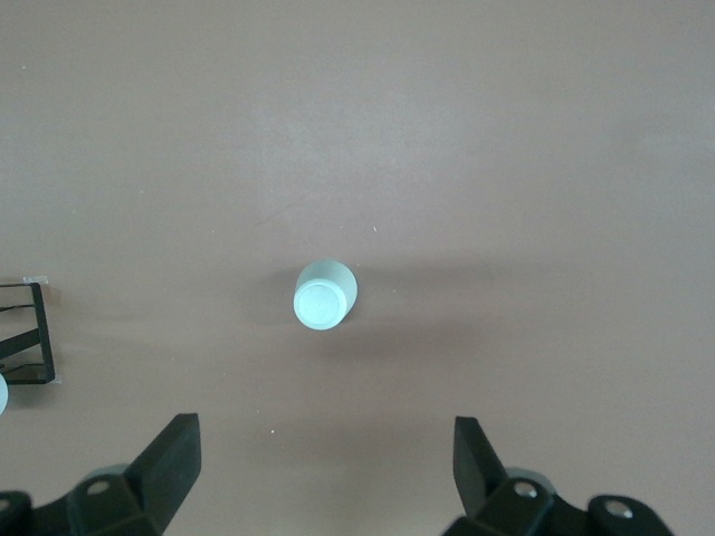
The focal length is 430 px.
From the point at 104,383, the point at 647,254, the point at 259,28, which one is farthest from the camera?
the point at 104,383

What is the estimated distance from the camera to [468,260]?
0.53 meters

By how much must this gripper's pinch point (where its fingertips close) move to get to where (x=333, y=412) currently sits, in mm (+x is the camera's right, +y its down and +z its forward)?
(-24, 127, 399)

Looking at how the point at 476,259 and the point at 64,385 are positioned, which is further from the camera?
the point at 64,385

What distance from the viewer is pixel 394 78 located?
0.50m

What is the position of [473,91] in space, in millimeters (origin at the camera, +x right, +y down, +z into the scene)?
(130, -207, 497)

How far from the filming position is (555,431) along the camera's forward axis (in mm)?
562

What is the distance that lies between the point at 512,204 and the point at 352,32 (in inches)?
10.72

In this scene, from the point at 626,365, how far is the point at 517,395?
0.466ft

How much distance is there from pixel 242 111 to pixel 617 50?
435 millimetres

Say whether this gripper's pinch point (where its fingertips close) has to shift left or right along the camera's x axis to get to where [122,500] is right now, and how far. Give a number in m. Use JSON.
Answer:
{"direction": "left", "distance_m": 0.047}

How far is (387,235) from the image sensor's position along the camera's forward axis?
0.53 meters

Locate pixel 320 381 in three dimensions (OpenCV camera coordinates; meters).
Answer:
(-0.052, 0.144, 0.556)

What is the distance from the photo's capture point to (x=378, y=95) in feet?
1.64

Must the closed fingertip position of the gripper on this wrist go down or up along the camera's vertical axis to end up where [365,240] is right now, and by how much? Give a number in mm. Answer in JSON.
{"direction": "up", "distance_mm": 95}

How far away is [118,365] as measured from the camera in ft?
1.83

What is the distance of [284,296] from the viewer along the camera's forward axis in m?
0.54

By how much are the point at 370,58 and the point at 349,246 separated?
0.715 ft

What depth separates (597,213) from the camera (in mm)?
517

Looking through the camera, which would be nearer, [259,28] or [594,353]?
[259,28]

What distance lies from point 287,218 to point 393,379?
0.24 m

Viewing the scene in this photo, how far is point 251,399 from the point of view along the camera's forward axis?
22.12 inches

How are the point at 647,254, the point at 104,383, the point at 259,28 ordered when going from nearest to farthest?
the point at 259,28, the point at 647,254, the point at 104,383

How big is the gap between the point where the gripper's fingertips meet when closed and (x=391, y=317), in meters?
0.38

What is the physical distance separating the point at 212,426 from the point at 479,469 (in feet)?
1.74

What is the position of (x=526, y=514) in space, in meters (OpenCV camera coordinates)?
(0.037, 0.055, 0.096)
